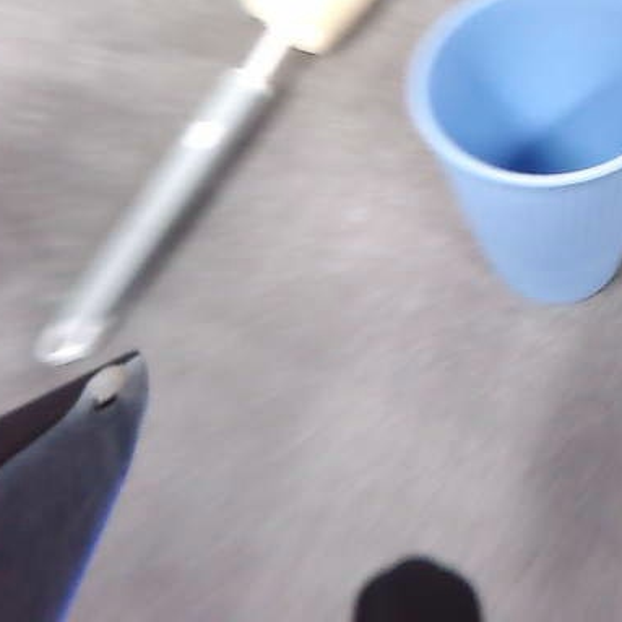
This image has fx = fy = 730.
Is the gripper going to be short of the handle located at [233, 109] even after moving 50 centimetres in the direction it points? Nope.
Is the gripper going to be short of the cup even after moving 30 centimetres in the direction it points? Nope.
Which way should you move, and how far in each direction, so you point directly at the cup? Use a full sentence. To aim the arm at the cup, jog it 5.5 centimetres right and 2.3 centimetres up.
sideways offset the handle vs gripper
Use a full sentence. Lining my fingers up with the handle takes a sideways move of 8.7 centimetres left.
